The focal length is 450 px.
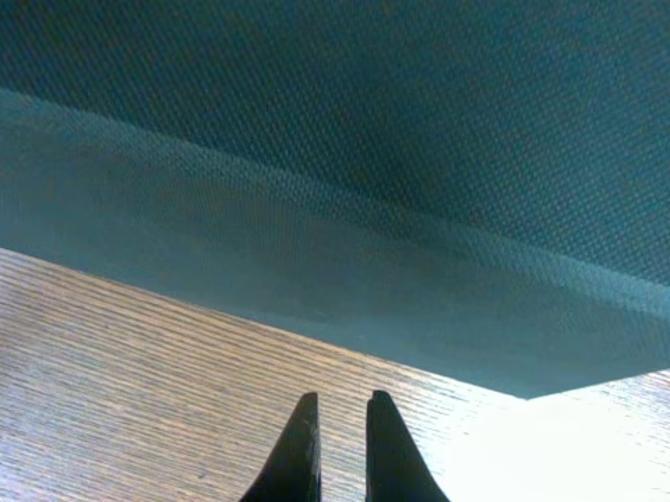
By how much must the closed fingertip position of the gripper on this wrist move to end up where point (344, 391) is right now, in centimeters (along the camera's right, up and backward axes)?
(0.0, -1.7, -7.2)

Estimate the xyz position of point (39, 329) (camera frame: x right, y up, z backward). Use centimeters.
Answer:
(-10.8, -2.9, -16.8)

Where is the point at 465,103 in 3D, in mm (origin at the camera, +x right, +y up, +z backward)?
(20, 22, -67)

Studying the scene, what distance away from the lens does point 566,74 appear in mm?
67

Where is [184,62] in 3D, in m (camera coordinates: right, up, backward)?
(-0.022, 0.028, -0.067)

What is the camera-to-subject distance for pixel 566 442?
0.545ft

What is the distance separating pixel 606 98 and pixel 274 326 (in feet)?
0.413

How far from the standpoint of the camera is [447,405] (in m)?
0.166

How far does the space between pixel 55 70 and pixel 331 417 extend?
0.141 metres

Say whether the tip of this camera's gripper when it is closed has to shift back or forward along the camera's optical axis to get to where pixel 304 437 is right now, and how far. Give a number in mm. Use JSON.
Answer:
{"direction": "back", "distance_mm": 22}

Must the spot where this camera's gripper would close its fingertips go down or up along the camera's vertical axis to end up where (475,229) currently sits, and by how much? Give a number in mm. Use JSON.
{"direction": "up", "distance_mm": 38}

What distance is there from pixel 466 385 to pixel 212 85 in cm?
14.0

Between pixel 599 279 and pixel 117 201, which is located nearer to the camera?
pixel 599 279

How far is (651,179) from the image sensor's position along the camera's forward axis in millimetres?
65

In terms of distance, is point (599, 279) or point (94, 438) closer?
point (599, 279)

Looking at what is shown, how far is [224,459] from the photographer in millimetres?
172

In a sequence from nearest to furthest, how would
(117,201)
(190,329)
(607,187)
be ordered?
(607,187)
(117,201)
(190,329)

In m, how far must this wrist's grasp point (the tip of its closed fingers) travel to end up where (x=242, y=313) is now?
0.073

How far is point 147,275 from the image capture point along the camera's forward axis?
0.469 feet

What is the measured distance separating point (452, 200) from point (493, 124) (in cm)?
1.3

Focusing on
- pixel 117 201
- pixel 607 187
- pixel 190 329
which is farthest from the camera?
pixel 190 329

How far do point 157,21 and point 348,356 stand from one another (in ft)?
0.413

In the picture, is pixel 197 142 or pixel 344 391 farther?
pixel 344 391

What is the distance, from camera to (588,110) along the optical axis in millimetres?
67

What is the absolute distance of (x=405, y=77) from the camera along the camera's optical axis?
0.220 feet

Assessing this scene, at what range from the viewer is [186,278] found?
131 millimetres

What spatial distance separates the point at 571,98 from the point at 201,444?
16.6 centimetres
